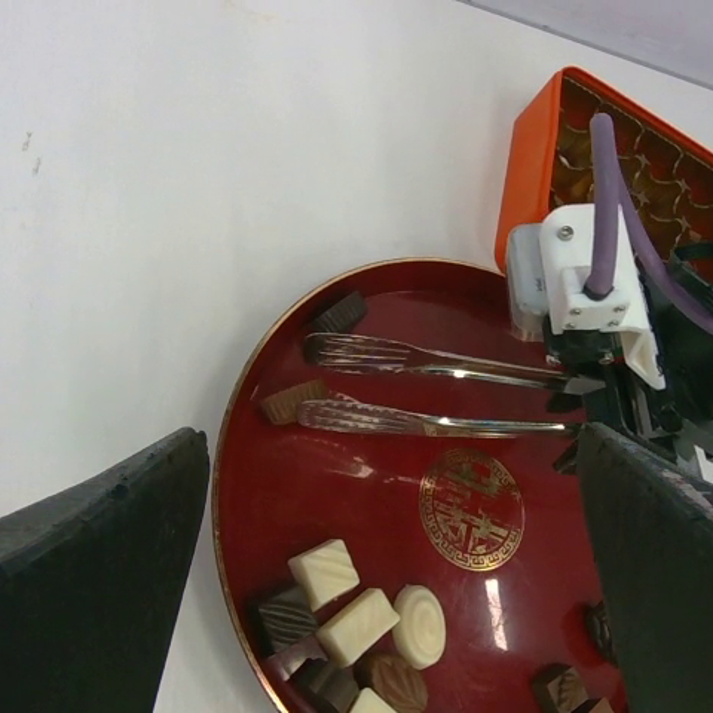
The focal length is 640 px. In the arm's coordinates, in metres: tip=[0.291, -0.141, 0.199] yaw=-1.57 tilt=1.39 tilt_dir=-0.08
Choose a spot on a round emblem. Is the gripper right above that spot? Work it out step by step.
Round emblem: pixel (470, 493)
Where the gripper would land: (228, 567)
Error right in the picture ≈ 0.132 m
Error up in the picture ≈ 0.051 m
Picture right, in the arm's axes = (cos(yaw), sin(yaw)) = (cos(-1.57), sin(-1.57)) = (0.001, -1.000)
Picture up, in the arm's axes = (-sin(yaw), cos(yaw)) = (1.000, 0.001)
Move = error right × picture right + error up × picture up = 0.132 × (0.001, -1.000) + 0.051 × (1.000, 0.001) = (0.051, -0.132) m
Goal = tip + move = (0.291, -0.141) + (0.051, -0.132) = (0.342, -0.273) m
Length of the move = √(0.051² + (-0.132)²) = 0.142 m
Lined up (within 0.02 m)? 0.142 ≥ 0.02, so no
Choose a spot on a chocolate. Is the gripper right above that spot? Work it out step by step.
Chocolate: pixel (386, 675)
Where the gripper would land: (228, 567)
Error right in the picture ≈ 0.075 m
Error up in the picture ≈ -0.044 m
Picture right, in the arm's axes = (cos(yaw), sin(yaw)) = (cos(-1.57), sin(-1.57)) = (0.001, -1.000)
Picture up, in the arm's axes = (-sin(yaw), cos(yaw)) = (1.000, 0.001)
Move = error right × picture right + error up × picture up = 0.075 × (0.001, -1.000) + (-0.044) × (1.000, 0.001) = (-0.044, -0.075) m
Goal = tip + move = (0.291, -0.141) + (-0.044, -0.075) = (0.247, -0.216) m
Length of the move = √((-0.044)² + (-0.075)²) = 0.087 m
Lined up (within 0.02 m)? 0.087 ≥ 0.02, so no
